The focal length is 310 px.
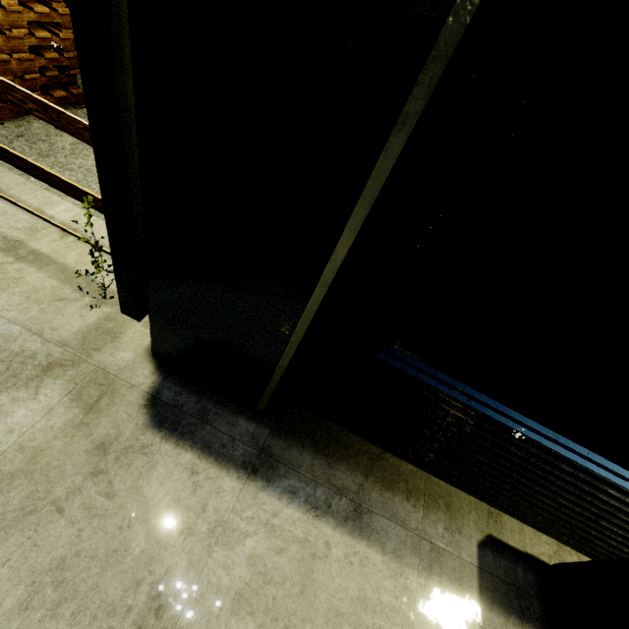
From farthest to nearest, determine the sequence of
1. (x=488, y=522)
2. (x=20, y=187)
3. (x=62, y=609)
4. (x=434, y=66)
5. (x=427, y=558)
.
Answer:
(x=20, y=187) > (x=488, y=522) > (x=427, y=558) > (x=62, y=609) > (x=434, y=66)

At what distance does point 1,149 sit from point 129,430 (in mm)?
2448

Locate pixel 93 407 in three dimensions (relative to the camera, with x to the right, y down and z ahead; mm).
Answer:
(-1448, 610, 2064)

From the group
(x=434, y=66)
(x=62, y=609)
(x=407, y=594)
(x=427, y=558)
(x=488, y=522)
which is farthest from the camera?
(x=488, y=522)

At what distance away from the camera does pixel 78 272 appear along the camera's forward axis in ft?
8.14

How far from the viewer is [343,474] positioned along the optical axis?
2.34 metres

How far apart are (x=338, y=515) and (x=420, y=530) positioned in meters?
0.64

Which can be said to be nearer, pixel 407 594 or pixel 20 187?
pixel 407 594

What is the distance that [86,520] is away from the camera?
67.5 inches

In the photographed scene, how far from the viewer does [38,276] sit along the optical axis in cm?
251

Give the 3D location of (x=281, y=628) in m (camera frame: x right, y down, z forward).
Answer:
(-0.18, 1.70, 1.70)

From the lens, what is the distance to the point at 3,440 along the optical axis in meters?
1.81

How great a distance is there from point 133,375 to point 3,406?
0.69 meters

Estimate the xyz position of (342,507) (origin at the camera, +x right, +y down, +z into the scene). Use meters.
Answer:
(0.19, 1.34, 2.19)

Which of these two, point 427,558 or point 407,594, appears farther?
point 427,558

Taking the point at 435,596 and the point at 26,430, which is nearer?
the point at 26,430

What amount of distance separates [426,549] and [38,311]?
3289mm

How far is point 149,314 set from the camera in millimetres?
2049

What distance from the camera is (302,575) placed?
6.16 ft

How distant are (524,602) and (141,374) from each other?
10.3 ft

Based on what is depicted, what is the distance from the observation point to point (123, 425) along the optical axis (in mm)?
2059

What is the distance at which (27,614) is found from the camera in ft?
4.75

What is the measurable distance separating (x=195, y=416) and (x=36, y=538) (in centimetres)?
95
